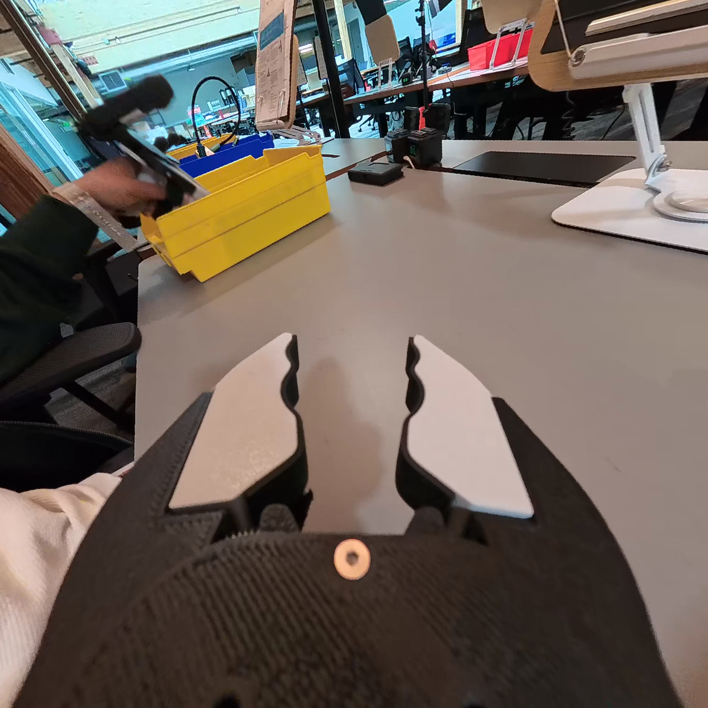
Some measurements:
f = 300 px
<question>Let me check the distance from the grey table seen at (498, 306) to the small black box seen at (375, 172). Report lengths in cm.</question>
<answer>About 46.4 cm.</answer>
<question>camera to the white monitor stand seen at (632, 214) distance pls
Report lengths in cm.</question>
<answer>Maybe 30.9 cm.</answer>
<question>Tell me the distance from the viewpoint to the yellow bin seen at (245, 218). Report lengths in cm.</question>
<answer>About 45.0 cm from the camera.</answer>
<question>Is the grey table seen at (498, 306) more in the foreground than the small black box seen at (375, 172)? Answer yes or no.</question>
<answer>Yes</answer>
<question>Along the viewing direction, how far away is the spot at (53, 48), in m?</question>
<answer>Estimated at 4.185 m.</answer>
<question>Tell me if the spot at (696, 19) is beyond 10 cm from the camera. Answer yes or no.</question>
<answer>Yes</answer>
